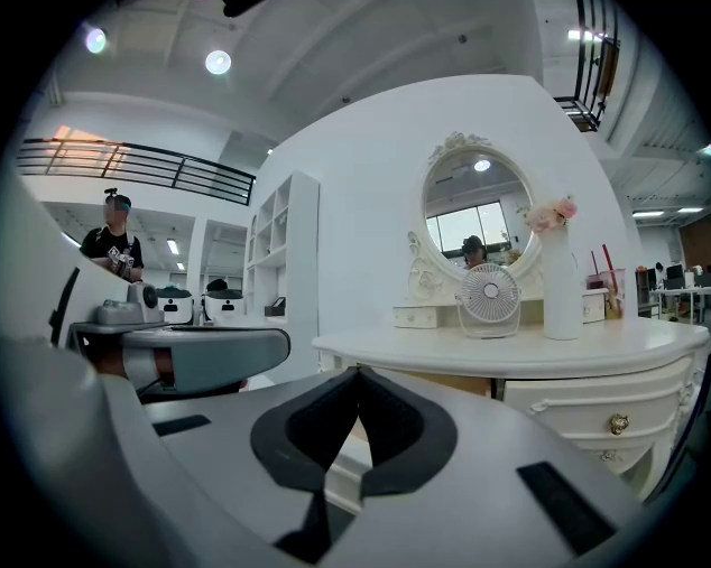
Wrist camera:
### depth of the tabletop seen at (x=501, y=346)
Use cm.
26.7 cm

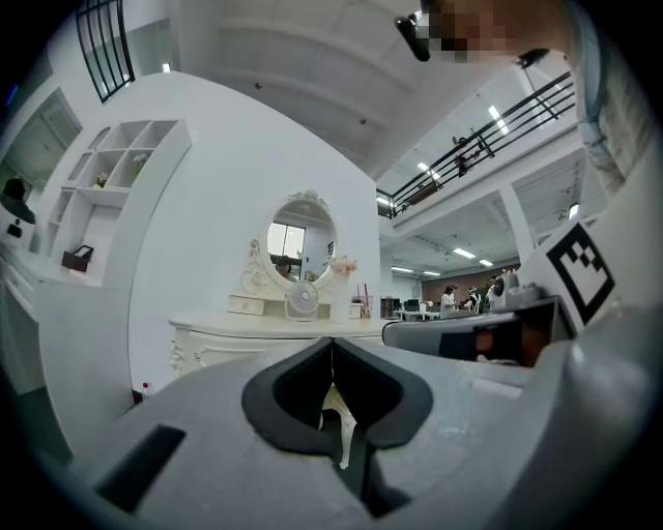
### depth of the point at (x=386, y=214)
Use cm.
443.6 cm

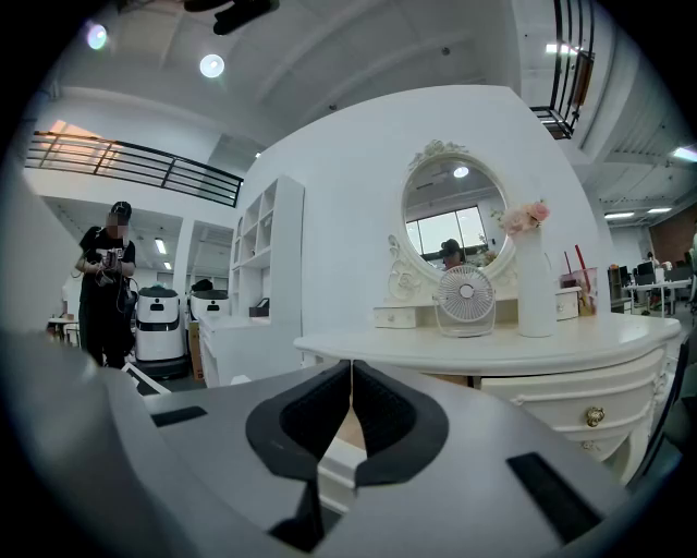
### depth of the point at (x=337, y=268)
Use cm.
96.8 cm

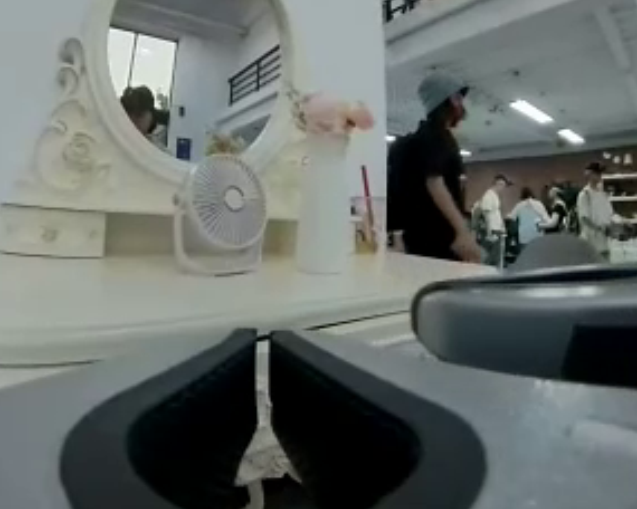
### depth of the point at (x=562, y=1)
Use cm.
196.0 cm

